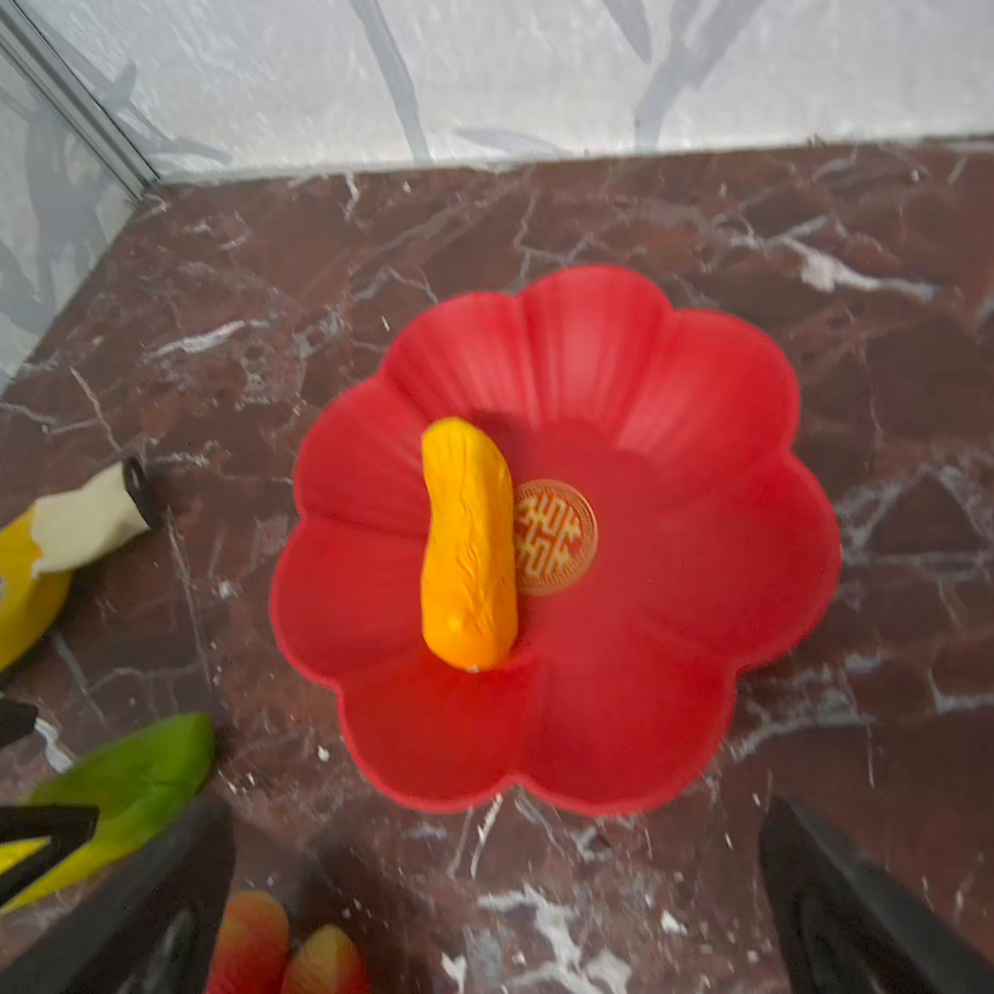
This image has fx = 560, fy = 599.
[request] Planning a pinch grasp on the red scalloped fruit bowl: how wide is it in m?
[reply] about 0.237 meters
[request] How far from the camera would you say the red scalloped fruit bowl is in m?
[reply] about 0.300 meters
